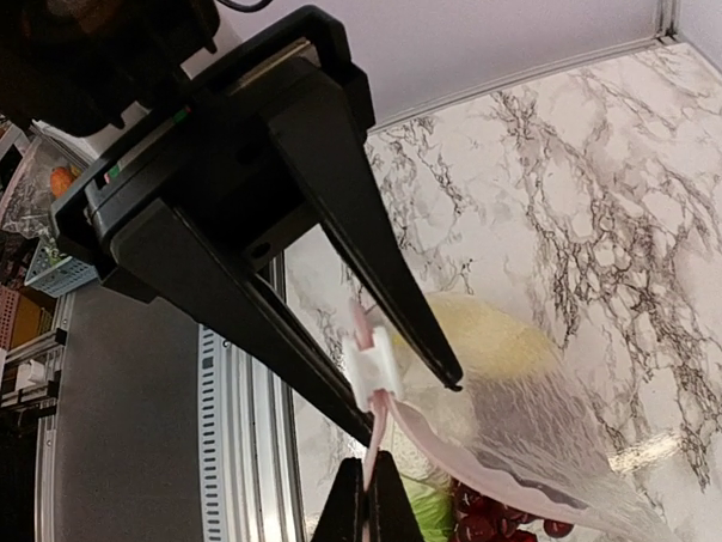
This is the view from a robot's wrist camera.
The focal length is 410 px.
Operator: Tell me how far into the scene the surface at (522, 69) sits, measured from the camera.
Robot: 550 mm
Operator: Tell me how far into the scene the surface at (563, 75) sits, measured from the camera.
Robot: 503 mm
Operator: Tell me how far into the scene the surface at (178, 493) sits, measured from the camera.
Robot: 429 mm
Operator: Tell me how far into the scene the surface at (711, 280) sits, measured from the camera.
Robot: 316 mm
